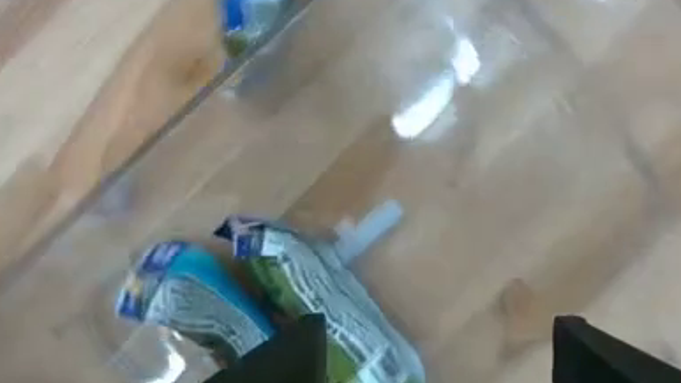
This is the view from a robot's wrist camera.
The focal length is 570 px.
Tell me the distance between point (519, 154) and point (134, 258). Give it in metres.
Roughly 0.164 metres in a straight line.
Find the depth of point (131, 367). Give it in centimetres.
Maybe 24.8 centimetres.
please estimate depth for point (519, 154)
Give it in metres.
0.234 metres, roughly.
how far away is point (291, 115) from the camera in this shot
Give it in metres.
0.231 metres.
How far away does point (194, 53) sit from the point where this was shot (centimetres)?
Close to 22.9 centimetres.
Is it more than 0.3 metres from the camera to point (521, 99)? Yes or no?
no
